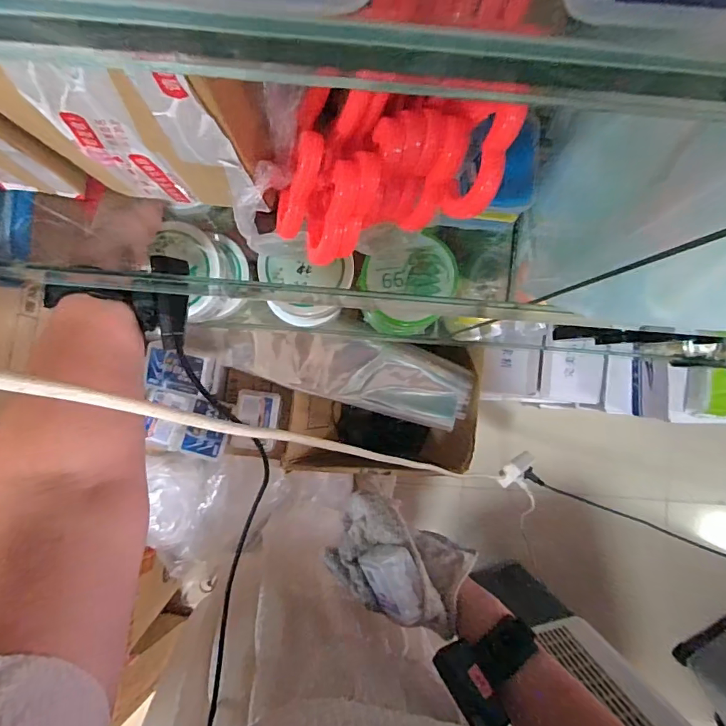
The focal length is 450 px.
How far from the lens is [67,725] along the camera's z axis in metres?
0.17

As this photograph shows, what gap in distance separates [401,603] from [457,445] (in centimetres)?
33.1

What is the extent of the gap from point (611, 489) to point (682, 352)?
1.14 meters

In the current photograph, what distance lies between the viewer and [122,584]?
0.23 meters

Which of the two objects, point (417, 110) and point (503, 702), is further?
point (503, 702)

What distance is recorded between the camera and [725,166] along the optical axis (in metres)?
0.18

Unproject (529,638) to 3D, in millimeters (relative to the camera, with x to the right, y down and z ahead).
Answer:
(153, 254, 410)

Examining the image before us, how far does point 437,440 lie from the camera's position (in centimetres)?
73.5

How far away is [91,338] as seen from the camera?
301 mm

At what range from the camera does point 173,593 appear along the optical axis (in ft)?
2.90

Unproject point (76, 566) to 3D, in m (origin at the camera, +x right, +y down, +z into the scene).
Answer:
(-0.138, 0.099, 0.211)

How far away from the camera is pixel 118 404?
19.4 cm

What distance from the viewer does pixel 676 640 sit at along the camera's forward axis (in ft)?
4.21

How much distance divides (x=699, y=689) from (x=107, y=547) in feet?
5.58

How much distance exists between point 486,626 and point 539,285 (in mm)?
321

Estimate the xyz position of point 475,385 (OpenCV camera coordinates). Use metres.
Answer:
(0.169, 0.035, 0.680)

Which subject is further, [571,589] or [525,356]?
[571,589]

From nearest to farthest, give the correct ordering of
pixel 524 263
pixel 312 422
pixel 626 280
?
pixel 626 280 < pixel 524 263 < pixel 312 422

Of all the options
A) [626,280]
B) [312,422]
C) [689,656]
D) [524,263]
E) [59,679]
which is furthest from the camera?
[689,656]

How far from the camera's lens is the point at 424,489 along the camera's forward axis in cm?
126.4

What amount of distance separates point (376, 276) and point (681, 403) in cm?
67.2

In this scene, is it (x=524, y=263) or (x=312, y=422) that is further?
(x=312, y=422)

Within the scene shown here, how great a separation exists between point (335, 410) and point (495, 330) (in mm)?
316
